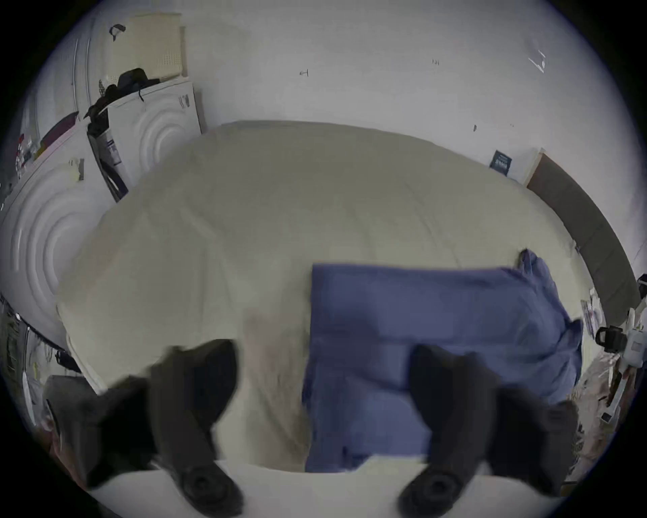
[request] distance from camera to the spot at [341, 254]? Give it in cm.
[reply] 26.8 centimeters.
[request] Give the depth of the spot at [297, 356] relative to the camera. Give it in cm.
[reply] 18.6 centimeters.
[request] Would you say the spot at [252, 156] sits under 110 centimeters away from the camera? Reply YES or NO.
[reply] YES.
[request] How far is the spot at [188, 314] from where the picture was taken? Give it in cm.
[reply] 20.1 centimeters.
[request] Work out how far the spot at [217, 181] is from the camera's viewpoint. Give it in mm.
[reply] 380 millimeters.
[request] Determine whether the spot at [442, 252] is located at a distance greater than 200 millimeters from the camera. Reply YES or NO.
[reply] YES.
